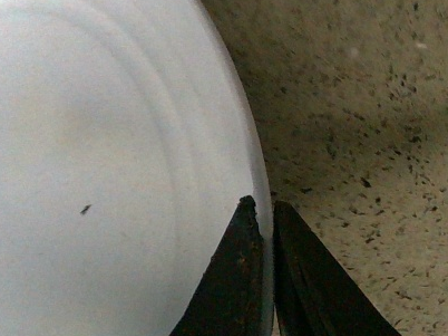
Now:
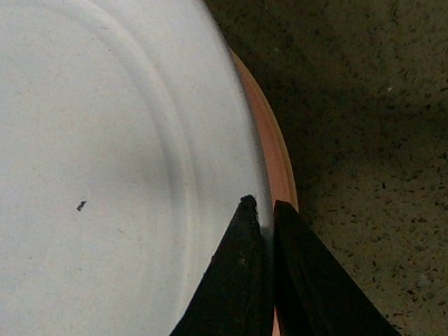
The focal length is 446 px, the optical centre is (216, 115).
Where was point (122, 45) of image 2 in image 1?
moved
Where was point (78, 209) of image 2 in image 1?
moved
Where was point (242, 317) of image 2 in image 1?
on the gripper
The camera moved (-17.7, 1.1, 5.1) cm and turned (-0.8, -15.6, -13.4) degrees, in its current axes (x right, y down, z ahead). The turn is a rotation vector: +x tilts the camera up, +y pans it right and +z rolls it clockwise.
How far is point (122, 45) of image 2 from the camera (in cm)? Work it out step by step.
Match in image 1: it moved, so can't triangulate
Estimated depth ≈ 13.7 cm
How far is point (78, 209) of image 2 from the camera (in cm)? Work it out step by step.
Match in image 1: it moved, so can't triangulate
Estimated depth ≈ 13.9 cm
